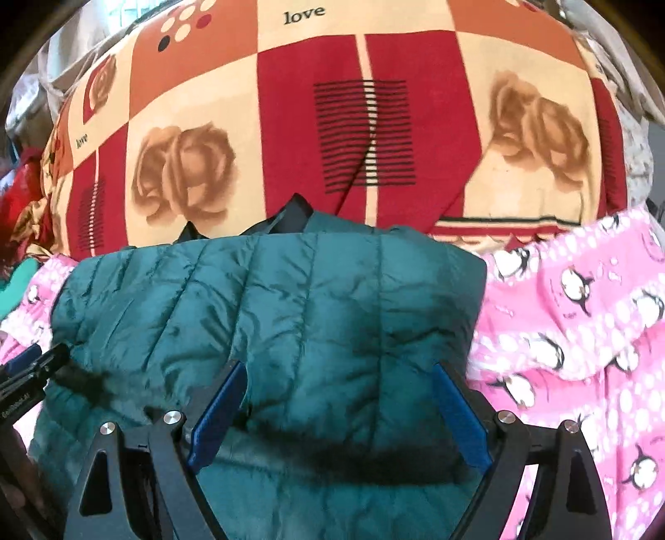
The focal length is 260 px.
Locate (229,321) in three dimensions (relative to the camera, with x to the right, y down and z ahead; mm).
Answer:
(-70, 18, 160)

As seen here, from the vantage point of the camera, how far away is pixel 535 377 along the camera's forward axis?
18.3 cm

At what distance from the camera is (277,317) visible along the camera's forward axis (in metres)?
0.163

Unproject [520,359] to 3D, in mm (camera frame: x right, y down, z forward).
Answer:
(165, 58, 180)

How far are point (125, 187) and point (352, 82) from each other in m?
0.378

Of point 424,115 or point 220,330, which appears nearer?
point 220,330

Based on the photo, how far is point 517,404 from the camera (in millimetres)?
166

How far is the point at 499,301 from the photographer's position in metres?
0.235

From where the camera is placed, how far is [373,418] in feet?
0.430

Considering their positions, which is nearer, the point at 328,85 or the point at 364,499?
the point at 364,499

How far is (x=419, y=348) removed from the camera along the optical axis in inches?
5.83

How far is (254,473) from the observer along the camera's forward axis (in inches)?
4.81

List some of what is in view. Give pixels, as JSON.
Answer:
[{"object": "pink penguin blanket", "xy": [582, 332]}]

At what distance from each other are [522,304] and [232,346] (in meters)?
0.281

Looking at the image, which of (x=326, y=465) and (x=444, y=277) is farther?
(x=444, y=277)

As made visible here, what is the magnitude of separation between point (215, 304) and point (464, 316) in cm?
17.5

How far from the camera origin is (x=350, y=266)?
0.185 meters

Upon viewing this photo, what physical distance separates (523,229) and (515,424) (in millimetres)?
285
